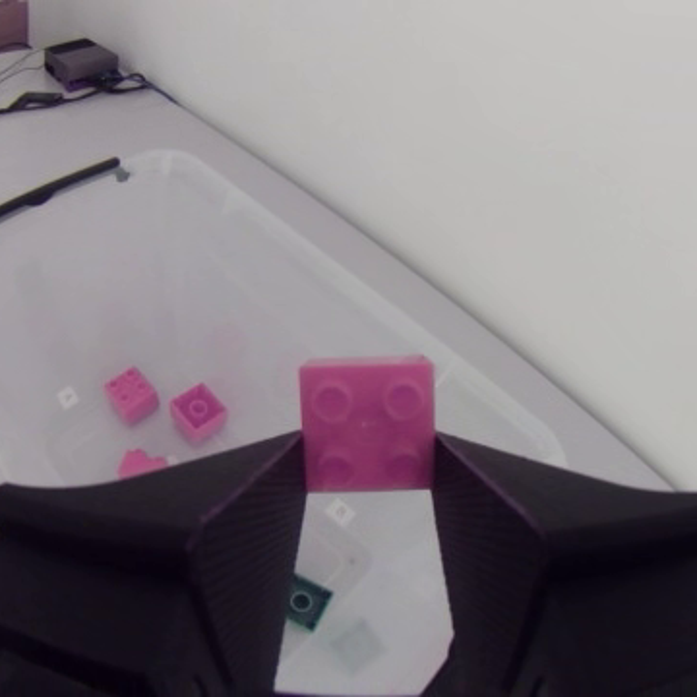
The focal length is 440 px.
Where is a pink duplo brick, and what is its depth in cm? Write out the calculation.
Pixel: (366, 419)
Edge pixels: (303, 427), (434, 422)
Size in the image = sqrt((434 - 303)^2 + (427 - 422)^2) = 131 px
Physical size ≈ 2.9 cm
Distance = focal length * physical size / size in the image = 440 * 2.9 / 131 = 9.7 cm
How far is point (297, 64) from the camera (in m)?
0.474
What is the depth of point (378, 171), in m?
0.483
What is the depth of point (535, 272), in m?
0.424
